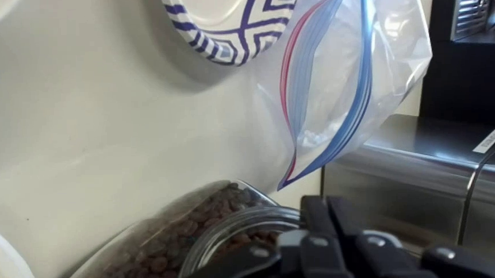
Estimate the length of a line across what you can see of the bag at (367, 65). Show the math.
Real size ≈ 16.3 cm
Endpoints: (255, 87), (431, 53)
Apparent size = √((431 − 255)² + (87 − 53)²) = 179 px
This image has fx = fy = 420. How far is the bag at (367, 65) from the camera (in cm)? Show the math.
Depth = focal length × real size ÷ apparent size = 420 × 16.3 ÷ 179 = 38.2 cm
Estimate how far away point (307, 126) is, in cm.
35.7
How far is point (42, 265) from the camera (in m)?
0.270
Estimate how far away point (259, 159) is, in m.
0.417
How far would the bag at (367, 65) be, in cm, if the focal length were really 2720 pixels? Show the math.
Depth = focal length × real size ÷ apparent size = 2720 × 16.3 ÷ 179 = 247.7 cm
